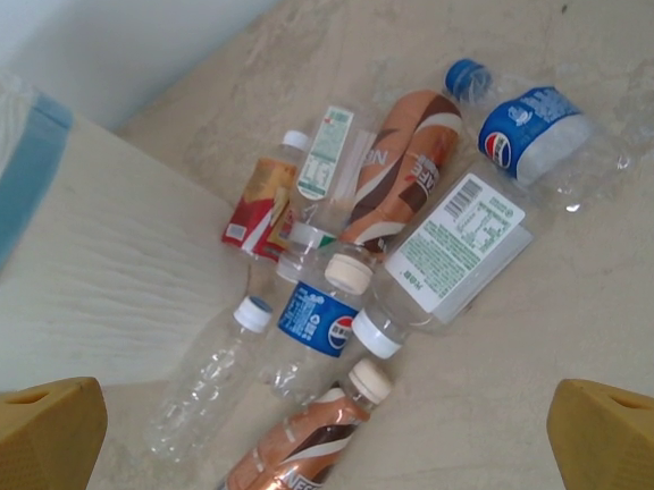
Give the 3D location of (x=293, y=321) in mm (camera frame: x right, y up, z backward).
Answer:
(-26, -59, -347)

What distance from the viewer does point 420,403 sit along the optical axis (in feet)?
1.10

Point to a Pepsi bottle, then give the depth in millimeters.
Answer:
(317, 321), 342 millimeters

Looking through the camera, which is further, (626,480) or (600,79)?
(600,79)

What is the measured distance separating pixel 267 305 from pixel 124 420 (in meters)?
0.25

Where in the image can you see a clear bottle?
(207, 378)

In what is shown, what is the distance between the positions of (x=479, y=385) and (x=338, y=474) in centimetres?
13.5

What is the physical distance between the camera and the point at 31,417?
7.3 cm

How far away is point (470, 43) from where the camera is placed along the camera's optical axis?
0.40 metres

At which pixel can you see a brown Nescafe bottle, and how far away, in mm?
[292,457], 323 mm

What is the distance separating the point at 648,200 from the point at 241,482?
1.128ft

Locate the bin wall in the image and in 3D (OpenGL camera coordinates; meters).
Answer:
[99, 264], at (-0.162, -0.014, -0.316)

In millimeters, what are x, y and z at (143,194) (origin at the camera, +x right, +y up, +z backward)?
(-150, 41, -362)

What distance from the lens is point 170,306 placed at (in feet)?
1.26

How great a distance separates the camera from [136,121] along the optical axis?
679 millimetres

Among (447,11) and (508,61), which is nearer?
(508,61)

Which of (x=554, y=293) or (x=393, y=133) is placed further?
(x=393, y=133)

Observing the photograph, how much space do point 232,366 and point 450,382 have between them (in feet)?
0.59

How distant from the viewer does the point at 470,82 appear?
1.135 ft

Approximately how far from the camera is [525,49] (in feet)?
1.20

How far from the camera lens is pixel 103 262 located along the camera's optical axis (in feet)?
1.04
